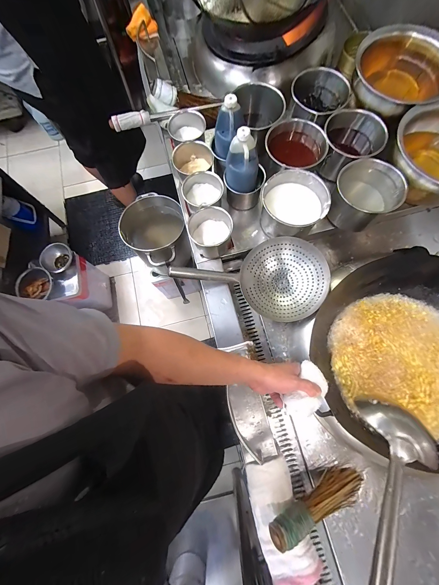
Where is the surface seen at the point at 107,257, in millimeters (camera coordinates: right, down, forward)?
(-788, -244, 1610)

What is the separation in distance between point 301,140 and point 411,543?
1.110 m

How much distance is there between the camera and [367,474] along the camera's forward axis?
59.1cm

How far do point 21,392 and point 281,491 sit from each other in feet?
1.962

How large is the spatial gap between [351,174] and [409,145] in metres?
0.251

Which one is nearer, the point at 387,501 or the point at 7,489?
the point at 7,489

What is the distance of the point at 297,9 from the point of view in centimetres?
76.2

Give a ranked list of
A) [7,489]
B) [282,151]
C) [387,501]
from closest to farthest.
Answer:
[7,489] < [387,501] < [282,151]

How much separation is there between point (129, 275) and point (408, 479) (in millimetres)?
1609

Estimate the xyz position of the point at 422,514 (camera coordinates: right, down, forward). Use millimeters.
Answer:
(500, 546, 563)

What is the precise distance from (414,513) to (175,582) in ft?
2.853

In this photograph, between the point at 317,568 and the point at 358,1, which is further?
the point at 358,1

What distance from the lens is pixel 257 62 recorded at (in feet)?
2.803

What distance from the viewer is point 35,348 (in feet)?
0.694

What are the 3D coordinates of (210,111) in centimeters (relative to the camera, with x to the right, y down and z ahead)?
(-3.3, -67.7, 85.6)

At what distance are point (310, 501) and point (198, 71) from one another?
1.574 m

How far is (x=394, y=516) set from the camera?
1.023ft

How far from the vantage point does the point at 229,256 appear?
2.320ft

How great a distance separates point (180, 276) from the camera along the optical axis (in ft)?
1.991

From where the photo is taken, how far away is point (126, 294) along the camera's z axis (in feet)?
5.110

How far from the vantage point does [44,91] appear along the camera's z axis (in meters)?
0.825

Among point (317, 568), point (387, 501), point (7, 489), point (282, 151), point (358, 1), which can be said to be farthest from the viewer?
point (358, 1)

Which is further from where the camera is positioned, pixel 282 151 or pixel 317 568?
pixel 282 151
